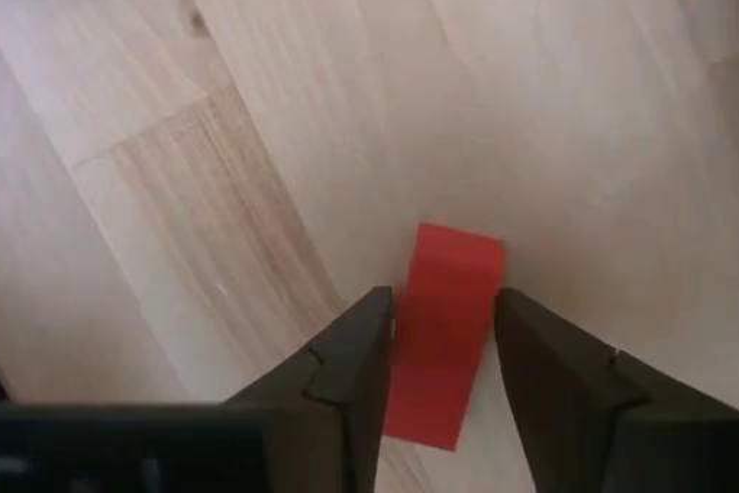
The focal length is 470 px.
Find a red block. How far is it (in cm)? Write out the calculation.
Position in the image: (445, 318)
Opposite edges: (413, 441), (465, 232)
Size in the image = sqrt((465 - 413)**2 + (441 - 232)**2) = 215 px
Physical size ~ 4.3 cm
Depth = focal length * physical size / size in the image = 470 * 4.3 / 215 = 9.4 cm
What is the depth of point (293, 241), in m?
0.09
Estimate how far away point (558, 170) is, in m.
0.09
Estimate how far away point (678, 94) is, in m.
0.09
